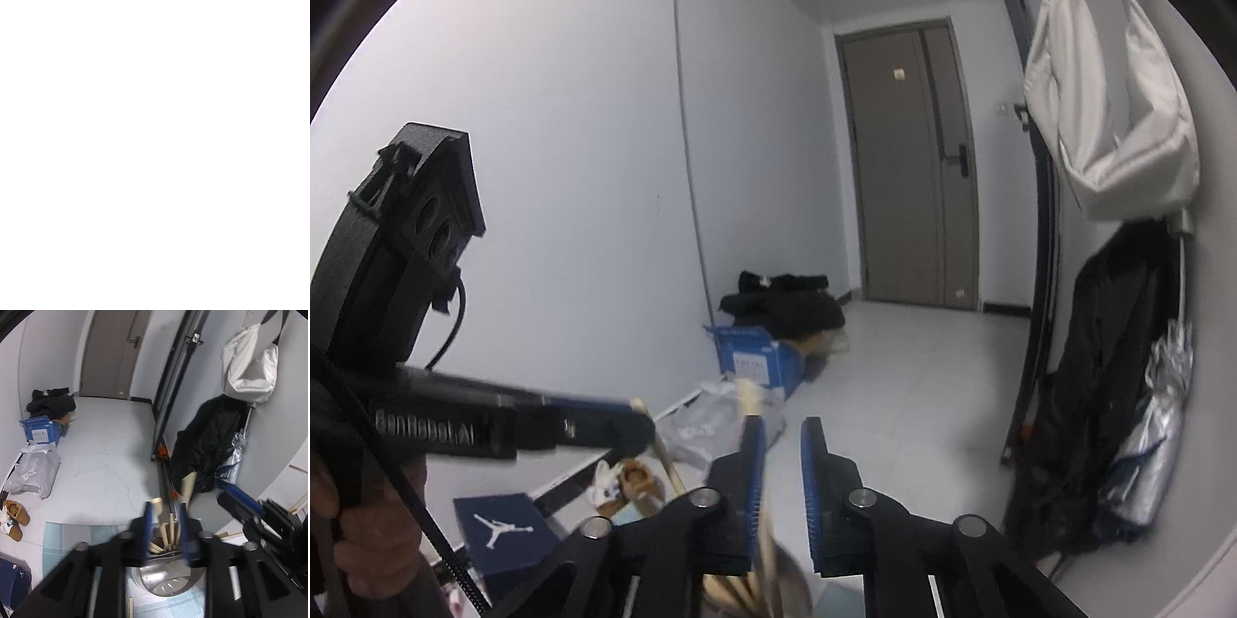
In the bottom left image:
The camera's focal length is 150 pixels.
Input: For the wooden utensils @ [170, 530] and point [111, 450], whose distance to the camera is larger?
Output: point [111, 450]
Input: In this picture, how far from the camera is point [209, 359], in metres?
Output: 0.655 metres
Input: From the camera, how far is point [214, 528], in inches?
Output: 22.6 inches
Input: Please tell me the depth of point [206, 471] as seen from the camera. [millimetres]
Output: 519 millimetres
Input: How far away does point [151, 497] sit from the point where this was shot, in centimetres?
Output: 94.6 centimetres
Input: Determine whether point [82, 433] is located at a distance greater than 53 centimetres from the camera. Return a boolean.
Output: true
